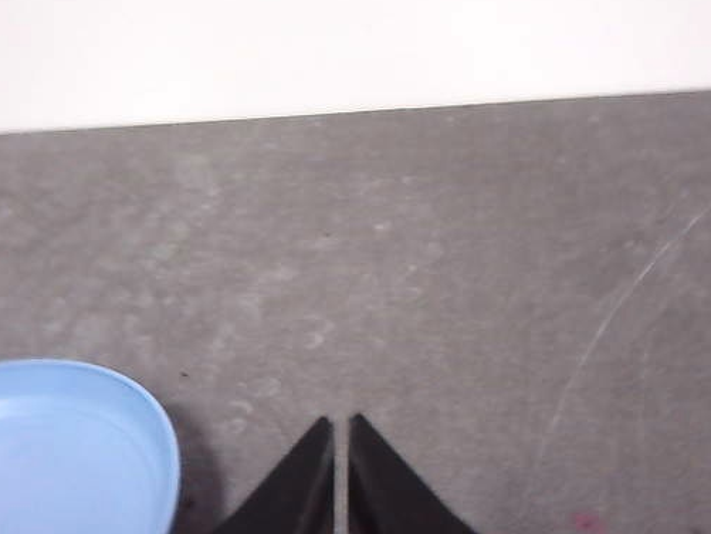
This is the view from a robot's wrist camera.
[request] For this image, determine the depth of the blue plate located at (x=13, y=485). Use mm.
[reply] 275 millimetres
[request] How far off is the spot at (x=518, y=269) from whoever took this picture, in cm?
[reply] 40.4 centimetres
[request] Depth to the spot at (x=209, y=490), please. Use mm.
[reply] 273 millimetres
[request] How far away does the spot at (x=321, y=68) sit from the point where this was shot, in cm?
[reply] 69.3 centimetres
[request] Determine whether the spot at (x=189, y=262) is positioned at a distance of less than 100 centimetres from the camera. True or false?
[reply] True
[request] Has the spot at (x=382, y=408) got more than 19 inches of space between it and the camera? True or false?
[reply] False
